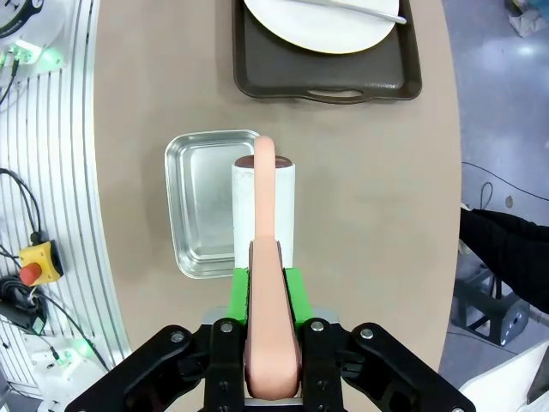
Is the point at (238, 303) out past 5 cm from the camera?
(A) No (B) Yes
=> (B) Yes
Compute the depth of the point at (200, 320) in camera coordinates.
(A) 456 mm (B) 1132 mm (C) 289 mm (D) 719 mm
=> (A) 456 mm
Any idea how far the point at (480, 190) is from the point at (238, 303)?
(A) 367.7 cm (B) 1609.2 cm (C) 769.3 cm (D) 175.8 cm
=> (D) 175.8 cm
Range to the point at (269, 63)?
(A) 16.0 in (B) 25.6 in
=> (A) 16.0 in
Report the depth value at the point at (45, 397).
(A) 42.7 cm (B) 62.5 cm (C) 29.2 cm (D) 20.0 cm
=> (A) 42.7 cm
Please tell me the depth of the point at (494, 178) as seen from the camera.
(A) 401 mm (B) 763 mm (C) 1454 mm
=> (C) 1454 mm
